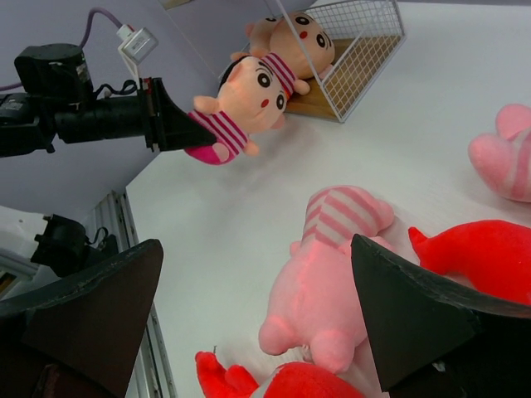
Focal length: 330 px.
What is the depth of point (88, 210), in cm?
87.6
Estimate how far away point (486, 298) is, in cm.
7.8
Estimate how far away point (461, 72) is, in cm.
44.4
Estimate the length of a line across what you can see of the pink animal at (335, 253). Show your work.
Real size ≈ 16.9 cm
Edge pixels: (308, 348), (355, 186)
Size in the image = √((355 − 308)² + (348 − 186)²) = 169 px
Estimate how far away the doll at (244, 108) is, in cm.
48.1
